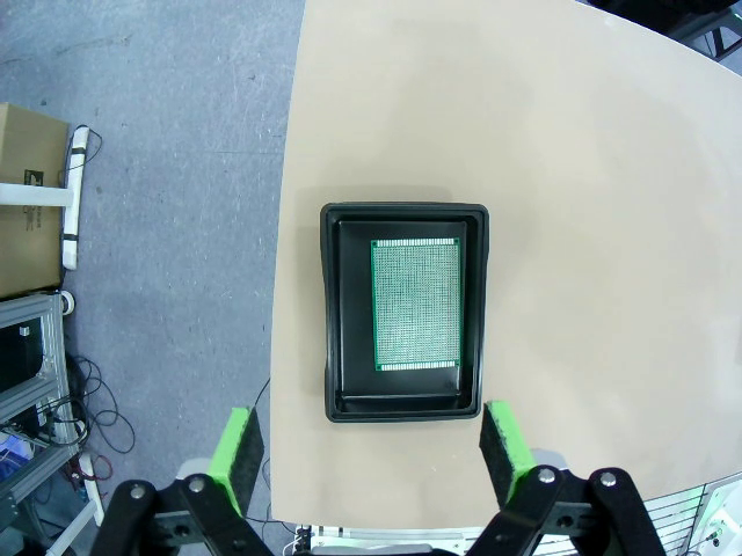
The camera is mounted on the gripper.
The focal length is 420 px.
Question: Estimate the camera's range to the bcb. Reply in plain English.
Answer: Estimated at 0.371 m.

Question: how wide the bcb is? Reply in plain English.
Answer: 0.079 m or so.

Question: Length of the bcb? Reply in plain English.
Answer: Looks like 0.119 m.

